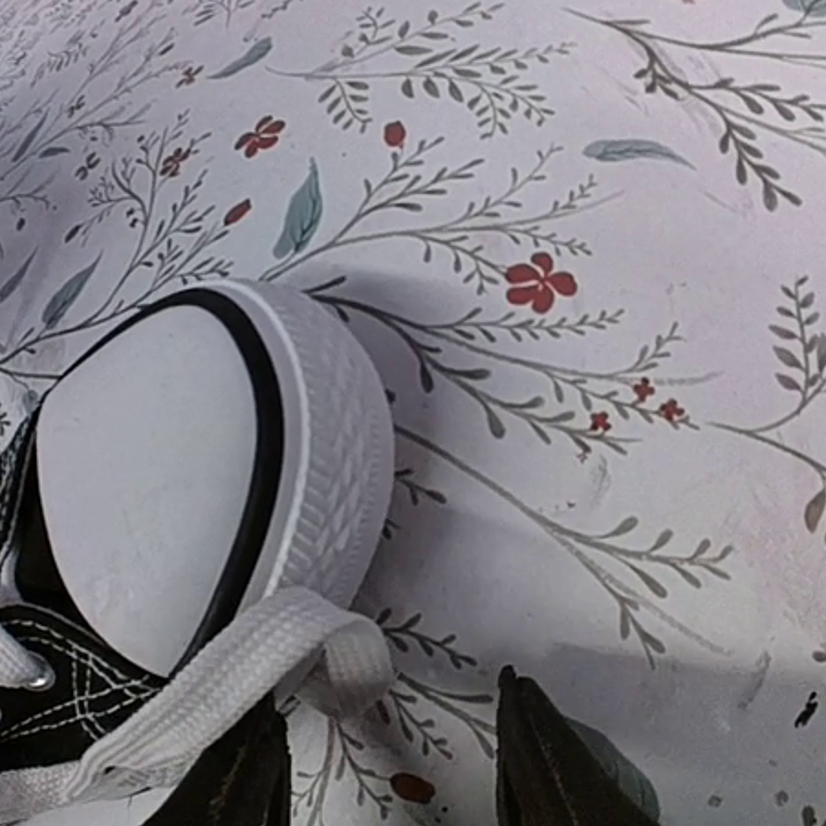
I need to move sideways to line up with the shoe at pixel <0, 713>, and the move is 2.8 in to the left.
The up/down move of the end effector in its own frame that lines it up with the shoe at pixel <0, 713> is 0.2 in down.
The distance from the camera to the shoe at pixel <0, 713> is 3.5 in.
